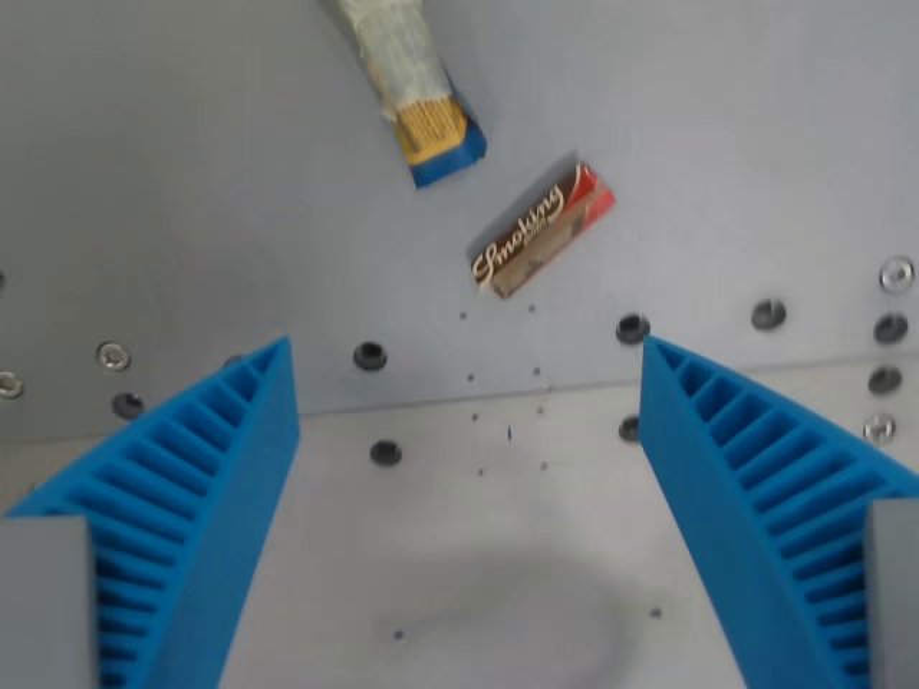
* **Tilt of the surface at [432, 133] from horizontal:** 17°
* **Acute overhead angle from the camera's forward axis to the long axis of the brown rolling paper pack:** 47°
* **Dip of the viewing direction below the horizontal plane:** 65°
